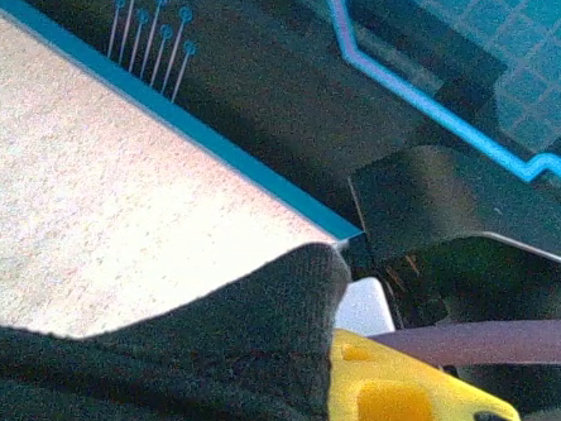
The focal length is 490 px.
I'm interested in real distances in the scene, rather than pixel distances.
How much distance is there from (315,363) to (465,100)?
0.494 m

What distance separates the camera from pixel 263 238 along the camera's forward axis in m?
0.604

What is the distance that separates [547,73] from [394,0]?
166 mm

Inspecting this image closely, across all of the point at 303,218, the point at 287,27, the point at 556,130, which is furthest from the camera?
the point at 303,218

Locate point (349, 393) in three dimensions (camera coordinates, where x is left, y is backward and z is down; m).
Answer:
(-0.010, -0.069, 0.025)

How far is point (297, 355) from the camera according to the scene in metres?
0.069

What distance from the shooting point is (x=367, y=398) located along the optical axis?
0.072 meters

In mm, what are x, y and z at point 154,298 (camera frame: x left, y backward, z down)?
(126, -511, 88)

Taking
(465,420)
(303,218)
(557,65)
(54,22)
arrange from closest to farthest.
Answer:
(465,420), (557,65), (303,218), (54,22)

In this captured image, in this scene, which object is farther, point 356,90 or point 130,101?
point 130,101

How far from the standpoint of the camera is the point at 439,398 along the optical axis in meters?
0.066

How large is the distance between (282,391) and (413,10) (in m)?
0.481

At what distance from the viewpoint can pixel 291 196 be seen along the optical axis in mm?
668

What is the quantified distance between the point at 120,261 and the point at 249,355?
1.577 feet

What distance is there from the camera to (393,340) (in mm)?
98

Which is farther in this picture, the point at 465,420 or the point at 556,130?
the point at 556,130

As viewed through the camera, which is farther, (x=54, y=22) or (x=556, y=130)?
(x=54, y=22)

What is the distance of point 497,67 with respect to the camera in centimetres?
46.9

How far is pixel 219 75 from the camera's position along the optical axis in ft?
2.053

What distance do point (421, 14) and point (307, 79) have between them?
15.5cm

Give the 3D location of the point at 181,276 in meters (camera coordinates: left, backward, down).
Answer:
(0.105, -0.537, 0.069)

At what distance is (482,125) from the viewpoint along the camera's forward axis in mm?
514

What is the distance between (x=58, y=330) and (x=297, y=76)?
1.194ft
